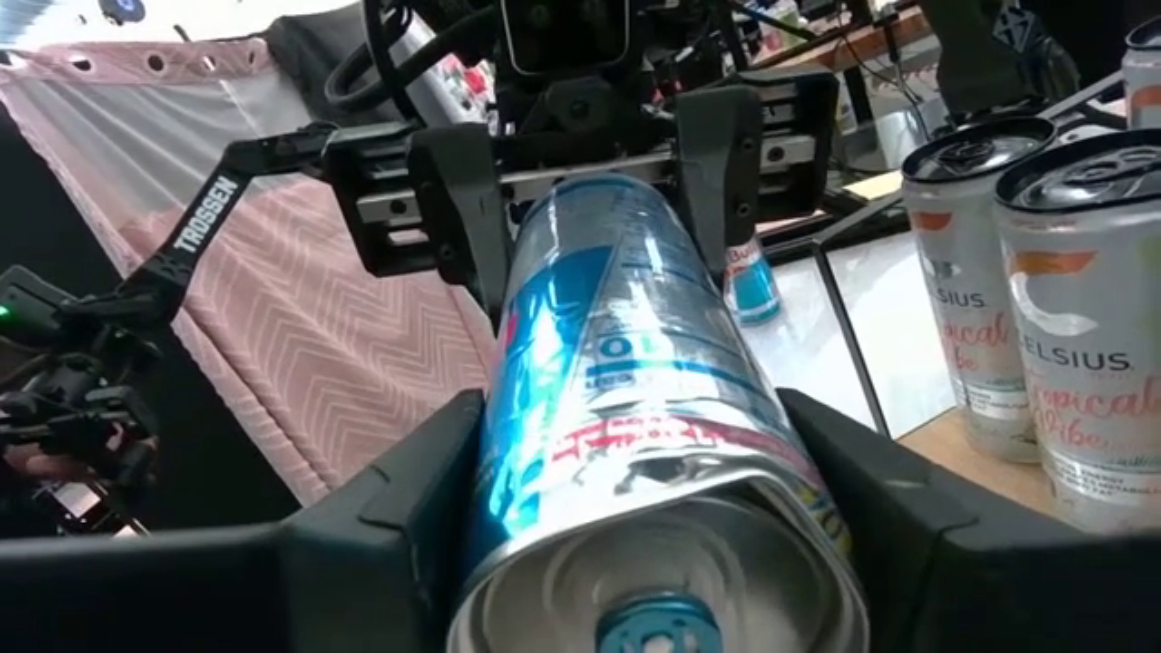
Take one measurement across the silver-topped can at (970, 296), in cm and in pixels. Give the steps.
Physical size ≈ 14.7 cm
Opposite edges: (965, 421), (979, 125)
Size in the image = √((979 - 965)² + (421 - 125)²) = 296 px
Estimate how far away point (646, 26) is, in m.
0.201
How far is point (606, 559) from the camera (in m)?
0.068
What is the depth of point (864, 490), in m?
0.073
